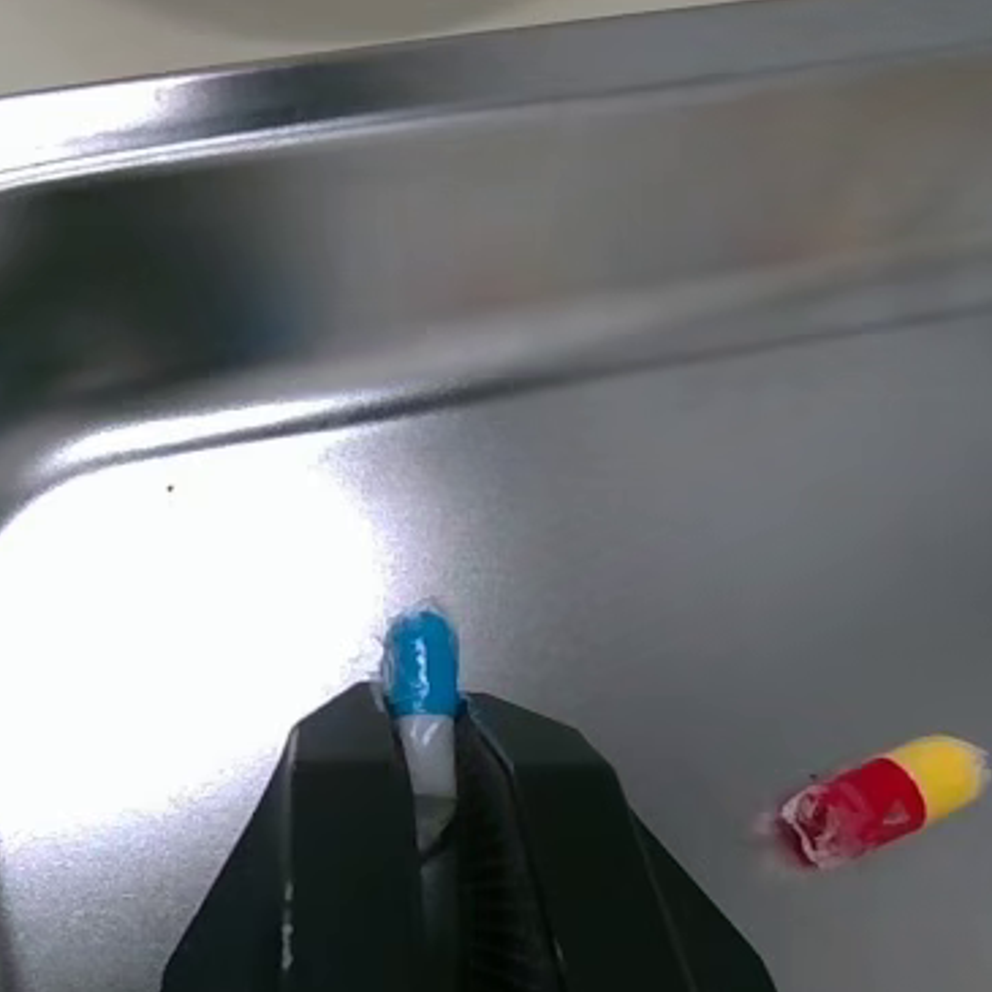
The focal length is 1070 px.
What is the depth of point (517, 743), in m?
0.086
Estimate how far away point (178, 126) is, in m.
0.101
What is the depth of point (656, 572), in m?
0.124
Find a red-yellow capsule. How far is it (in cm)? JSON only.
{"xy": [887, 794], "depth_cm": 10.6}
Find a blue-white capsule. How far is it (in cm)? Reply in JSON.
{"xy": [417, 659], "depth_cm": 10.3}
